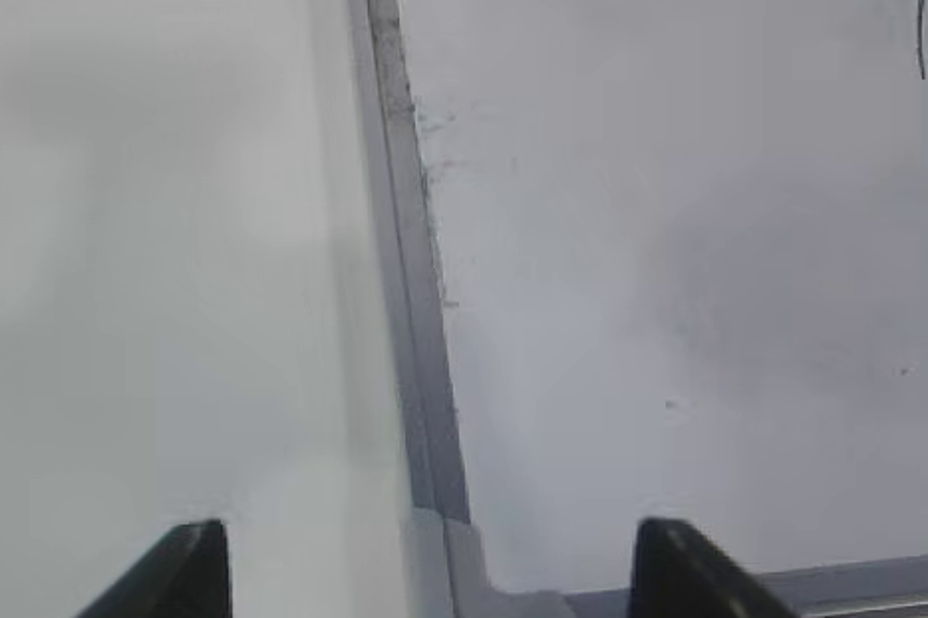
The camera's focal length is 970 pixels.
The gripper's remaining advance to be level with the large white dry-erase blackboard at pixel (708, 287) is 20 centimetres.
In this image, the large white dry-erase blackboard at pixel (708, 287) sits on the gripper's right.
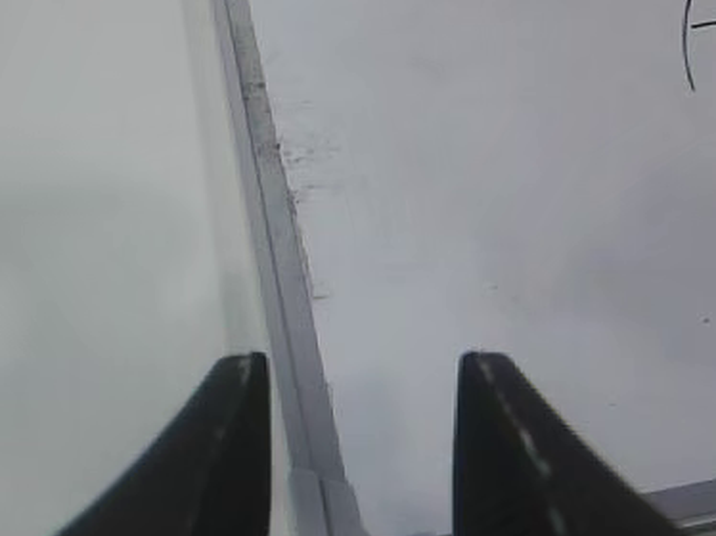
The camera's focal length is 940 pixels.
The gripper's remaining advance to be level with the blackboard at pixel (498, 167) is 26 centimetres.
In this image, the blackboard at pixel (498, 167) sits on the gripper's right.
